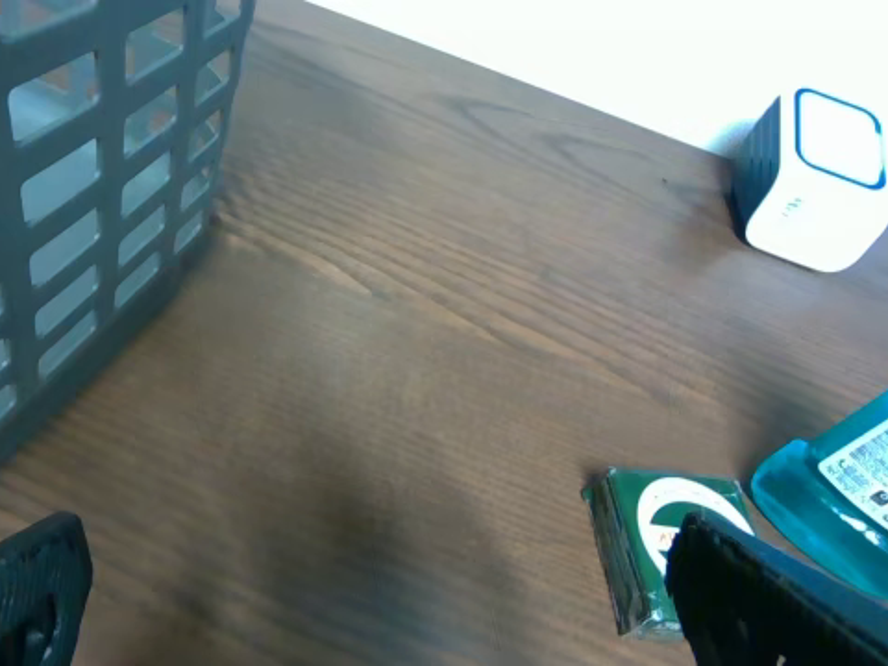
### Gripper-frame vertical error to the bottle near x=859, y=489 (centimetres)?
9.7 down

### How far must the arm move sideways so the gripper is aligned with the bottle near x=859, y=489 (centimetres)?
20.4 to the right

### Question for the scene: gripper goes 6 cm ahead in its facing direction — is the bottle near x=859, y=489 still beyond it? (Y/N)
Y.

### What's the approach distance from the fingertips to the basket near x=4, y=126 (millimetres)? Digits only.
54

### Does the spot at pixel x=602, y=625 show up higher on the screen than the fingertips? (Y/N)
N.

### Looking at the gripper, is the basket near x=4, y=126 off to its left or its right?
left

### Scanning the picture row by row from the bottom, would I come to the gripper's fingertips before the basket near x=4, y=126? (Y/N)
Y.

